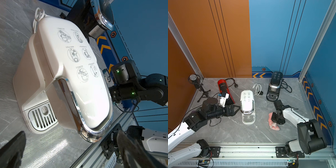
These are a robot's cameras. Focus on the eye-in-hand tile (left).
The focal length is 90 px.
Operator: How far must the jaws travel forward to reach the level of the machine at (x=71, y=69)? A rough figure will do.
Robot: 6 centimeters
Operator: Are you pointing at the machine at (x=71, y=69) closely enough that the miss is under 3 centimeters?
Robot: No
